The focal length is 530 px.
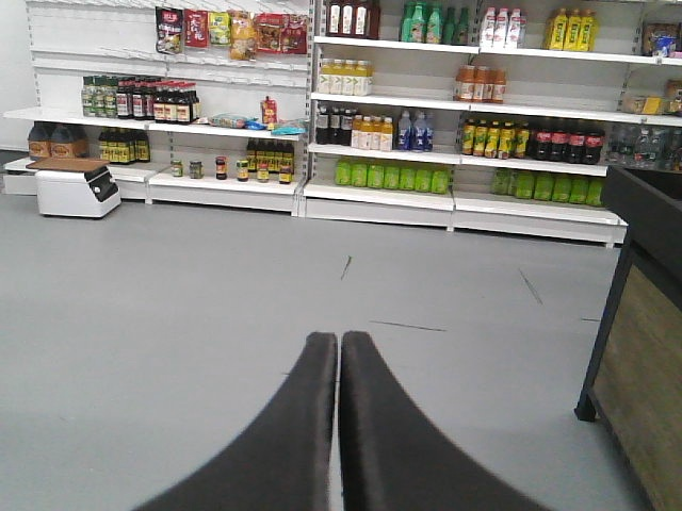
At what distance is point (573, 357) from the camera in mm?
1907

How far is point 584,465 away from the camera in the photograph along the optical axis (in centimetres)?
143.9

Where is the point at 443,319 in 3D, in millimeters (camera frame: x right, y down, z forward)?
(436, 327, 2170)

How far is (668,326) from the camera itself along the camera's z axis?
1.163 metres

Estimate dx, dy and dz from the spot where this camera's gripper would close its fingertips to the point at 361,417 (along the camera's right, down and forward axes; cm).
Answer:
(0.4, 0.0, -3.2)

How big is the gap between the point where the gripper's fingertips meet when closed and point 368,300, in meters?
2.176

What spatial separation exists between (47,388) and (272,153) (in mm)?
2076

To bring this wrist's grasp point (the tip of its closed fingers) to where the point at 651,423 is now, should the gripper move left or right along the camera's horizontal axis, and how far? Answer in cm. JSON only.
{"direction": "right", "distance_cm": 70.0}

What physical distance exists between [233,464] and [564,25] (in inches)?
126.42

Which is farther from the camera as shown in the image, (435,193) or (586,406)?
(435,193)

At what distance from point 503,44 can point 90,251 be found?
238.2 centimetres

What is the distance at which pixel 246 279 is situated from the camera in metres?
2.328

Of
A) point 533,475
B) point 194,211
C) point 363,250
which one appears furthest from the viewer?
point 194,211

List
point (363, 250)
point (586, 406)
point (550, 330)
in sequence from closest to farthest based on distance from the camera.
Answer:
1. point (586, 406)
2. point (550, 330)
3. point (363, 250)

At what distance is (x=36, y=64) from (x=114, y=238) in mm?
1579

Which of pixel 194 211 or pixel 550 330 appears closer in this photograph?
pixel 550 330

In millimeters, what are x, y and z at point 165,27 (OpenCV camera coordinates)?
(-1045, -1303, 3233)

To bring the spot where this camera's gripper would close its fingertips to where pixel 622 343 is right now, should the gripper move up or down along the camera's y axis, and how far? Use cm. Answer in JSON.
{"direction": "down", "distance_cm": 23.5}

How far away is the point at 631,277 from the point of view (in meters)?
1.365

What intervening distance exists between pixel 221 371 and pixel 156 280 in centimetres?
73.4

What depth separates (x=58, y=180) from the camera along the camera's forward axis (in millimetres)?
2864

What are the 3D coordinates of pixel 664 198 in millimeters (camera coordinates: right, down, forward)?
(682, -88, 1107)

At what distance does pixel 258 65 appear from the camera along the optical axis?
329.4 centimetres

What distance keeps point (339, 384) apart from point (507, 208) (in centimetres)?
315.9

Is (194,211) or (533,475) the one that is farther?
(194,211)

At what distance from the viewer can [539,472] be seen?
141.3 cm

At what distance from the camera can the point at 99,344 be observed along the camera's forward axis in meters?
1.800
